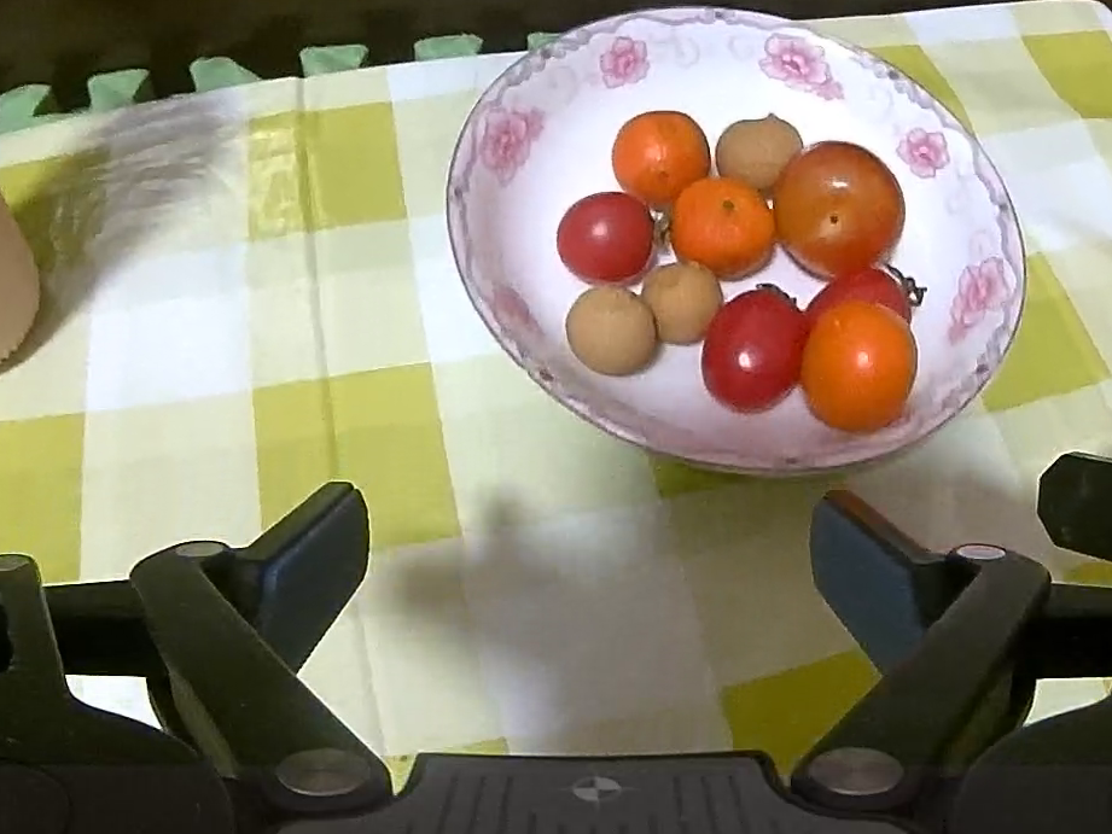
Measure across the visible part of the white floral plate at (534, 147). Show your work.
Actual size ≈ 17.6 cm
Edges: (463, 132), (1006, 350)
Size in pixels = sqrt((1006 - 463)^2 + (350 - 132)^2) = 585 px
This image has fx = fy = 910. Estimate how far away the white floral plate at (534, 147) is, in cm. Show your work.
Depth = focal length * actual size / size in pixels = 910 * 17.6 / 585 = 27.4 cm
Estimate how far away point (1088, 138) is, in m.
0.338
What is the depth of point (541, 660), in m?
0.216
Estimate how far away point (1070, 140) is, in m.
0.336
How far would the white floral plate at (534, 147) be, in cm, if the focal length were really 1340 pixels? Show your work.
Depth = focal length * actual size / size in pixels = 1340 * 17.6 / 585 = 40.3 cm
